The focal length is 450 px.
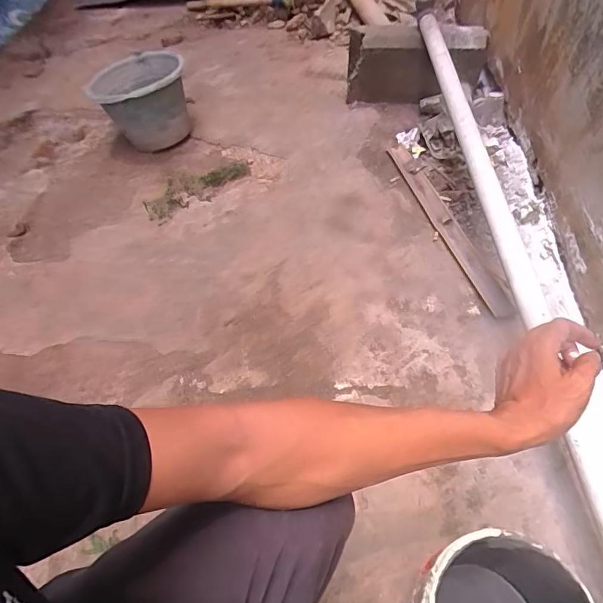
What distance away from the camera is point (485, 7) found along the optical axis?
4.564ft

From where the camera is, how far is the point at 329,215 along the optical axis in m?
1.076

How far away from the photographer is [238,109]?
1395 mm

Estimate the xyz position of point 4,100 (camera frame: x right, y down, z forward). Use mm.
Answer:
(-945, -640, 1417)

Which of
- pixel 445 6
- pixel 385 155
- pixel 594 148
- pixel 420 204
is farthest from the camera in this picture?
pixel 445 6

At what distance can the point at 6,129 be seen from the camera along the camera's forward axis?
1.364 meters

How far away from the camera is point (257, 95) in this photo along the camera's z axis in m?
1.351

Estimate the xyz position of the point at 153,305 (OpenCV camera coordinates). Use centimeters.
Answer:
(-31.7, 1.0, 95.3)

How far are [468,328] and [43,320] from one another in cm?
88.4

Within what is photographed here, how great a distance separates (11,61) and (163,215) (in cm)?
107.5

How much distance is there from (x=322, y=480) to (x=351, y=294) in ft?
2.070

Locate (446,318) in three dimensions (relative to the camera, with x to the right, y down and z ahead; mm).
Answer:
(296, 35, 908)

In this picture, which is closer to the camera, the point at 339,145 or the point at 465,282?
the point at 465,282

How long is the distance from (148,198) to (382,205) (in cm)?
58.9

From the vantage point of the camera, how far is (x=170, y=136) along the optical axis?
1255 mm

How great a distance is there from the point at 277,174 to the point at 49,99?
2.678 ft

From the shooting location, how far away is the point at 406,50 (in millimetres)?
1224

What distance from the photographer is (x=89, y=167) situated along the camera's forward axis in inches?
47.93

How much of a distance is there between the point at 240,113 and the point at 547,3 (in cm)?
84.4

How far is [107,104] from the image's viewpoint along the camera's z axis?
109.9cm

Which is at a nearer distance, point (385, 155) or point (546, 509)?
point (546, 509)

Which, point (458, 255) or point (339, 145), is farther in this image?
point (339, 145)

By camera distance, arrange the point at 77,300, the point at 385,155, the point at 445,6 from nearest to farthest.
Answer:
the point at 77,300 → the point at 385,155 → the point at 445,6
